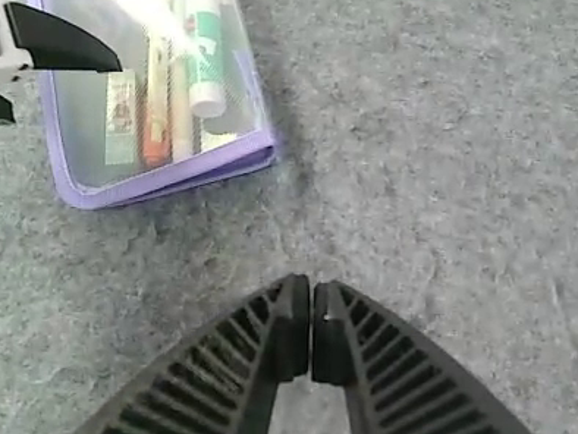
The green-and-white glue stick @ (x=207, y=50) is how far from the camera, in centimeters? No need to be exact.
39 centimeters
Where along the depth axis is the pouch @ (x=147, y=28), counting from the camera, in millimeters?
412 millimeters
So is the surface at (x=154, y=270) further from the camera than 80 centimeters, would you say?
No
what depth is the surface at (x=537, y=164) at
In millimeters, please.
327 millimeters
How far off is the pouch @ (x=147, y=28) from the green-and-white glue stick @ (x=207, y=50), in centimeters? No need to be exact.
5 centimeters
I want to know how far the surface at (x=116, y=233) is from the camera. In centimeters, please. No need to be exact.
37 centimeters
